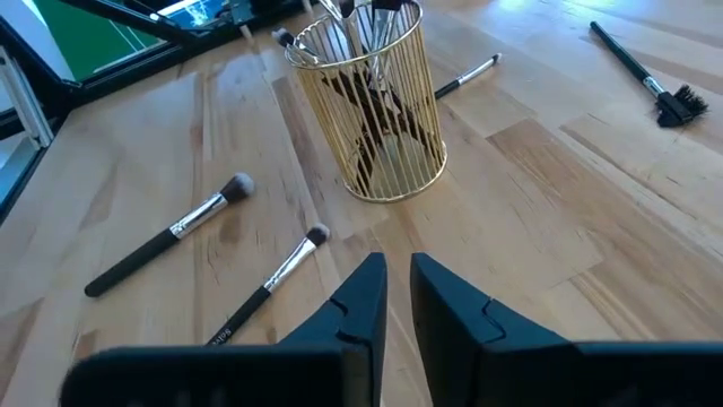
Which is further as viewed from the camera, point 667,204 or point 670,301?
point 667,204

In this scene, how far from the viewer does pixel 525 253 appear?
19.7 centimetres

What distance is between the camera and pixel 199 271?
25.8 centimetres

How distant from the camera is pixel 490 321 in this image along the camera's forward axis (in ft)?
0.22

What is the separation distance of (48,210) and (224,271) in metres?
0.28

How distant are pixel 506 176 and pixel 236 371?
0.23 m

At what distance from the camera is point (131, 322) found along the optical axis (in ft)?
0.80

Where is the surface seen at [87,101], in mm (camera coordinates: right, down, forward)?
(-463, -172, 601)

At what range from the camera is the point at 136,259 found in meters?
0.28

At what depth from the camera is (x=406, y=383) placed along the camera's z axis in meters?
0.17

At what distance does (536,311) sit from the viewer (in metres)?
0.17

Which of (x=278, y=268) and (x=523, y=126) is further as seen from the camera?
(x=523, y=126)

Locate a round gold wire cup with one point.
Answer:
(379, 113)

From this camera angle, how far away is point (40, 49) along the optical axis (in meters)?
0.56

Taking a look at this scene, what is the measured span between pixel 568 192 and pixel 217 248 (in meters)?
0.24

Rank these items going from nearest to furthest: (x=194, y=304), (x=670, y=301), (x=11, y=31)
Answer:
(x=670, y=301)
(x=194, y=304)
(x=11, y=31)

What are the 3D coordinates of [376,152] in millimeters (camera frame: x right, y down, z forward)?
(6, -33, 229)

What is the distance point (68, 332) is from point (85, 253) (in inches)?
3.24
